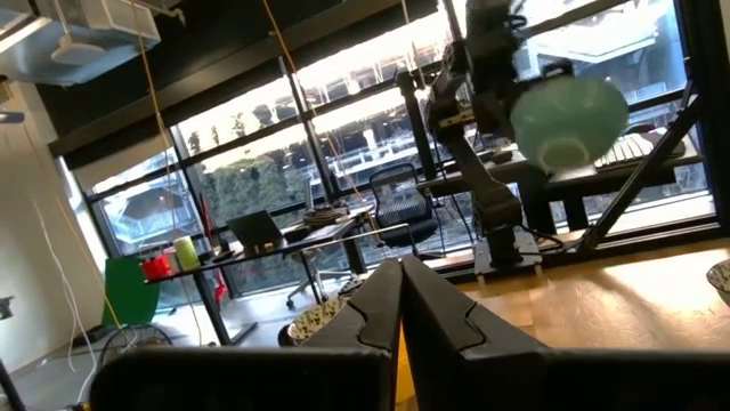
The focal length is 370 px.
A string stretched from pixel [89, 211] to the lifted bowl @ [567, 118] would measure 4.91 meters.
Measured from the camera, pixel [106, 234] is 4.04 meters away.
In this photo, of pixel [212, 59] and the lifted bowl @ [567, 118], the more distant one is pixel [212, 59].
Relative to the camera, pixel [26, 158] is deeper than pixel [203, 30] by 0.47 meters.
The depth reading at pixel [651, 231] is 0.66 meters.
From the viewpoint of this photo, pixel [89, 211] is 4.04 meters away.
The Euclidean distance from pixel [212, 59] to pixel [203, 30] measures 0.25 meters.
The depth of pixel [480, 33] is 0.53 meters.
